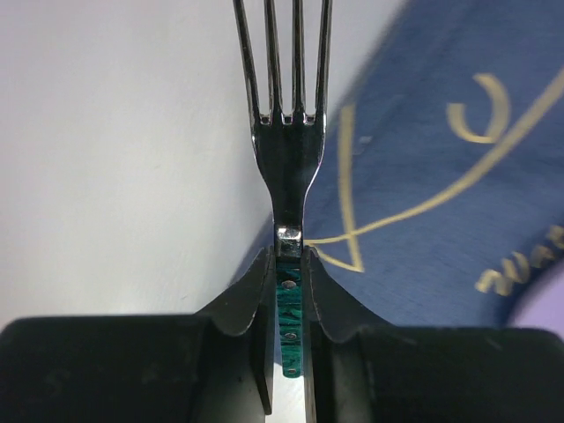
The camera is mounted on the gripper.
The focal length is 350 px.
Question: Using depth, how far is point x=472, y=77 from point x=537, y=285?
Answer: Looks like 5.8in.

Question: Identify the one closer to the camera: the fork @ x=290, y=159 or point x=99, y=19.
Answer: The fork @ x=290, y=159 sits closer.

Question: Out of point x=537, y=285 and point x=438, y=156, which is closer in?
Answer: Should be point x=438, y=156.

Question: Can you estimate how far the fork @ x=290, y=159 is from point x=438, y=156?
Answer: The distance is about 4.5in.

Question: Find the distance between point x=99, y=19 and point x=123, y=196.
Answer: I'd say 4.1in.

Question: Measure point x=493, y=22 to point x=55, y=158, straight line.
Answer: Roughly 10.4in in a straight line.

